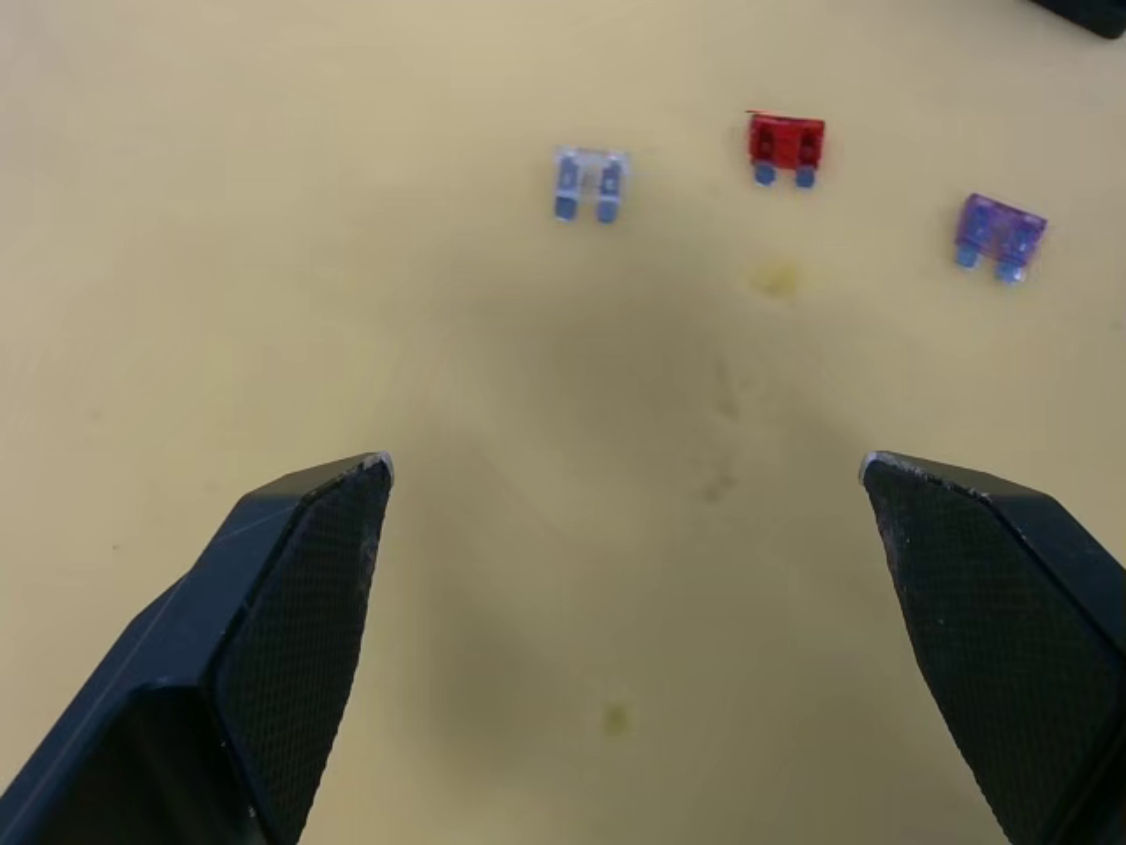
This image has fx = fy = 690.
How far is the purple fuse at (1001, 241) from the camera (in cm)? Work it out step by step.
True span ≈ 1.8 cm
Edges: (957, 225), (1033, 254)
Span in pixels = √((1033 − 957)² + (254 − 225)²) = 81 px
Depth = focal length × true span ÷ span in pixels = 690 × 1.8 ÷ 81 = 15.3 cm
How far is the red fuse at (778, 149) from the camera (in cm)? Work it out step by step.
True span ≈ 1.8 cm
Edges: (748, 147), (823, 154)
Span in pixels = √((823 − 748)² + (154 − 147)²) = 75 px
Depth = focal length × true span ÷ span in pixels = 690 × 1.8 ÷ 75 = 16.6 cm
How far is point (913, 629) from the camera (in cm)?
9.1
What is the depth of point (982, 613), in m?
0.074
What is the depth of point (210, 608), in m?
0.061
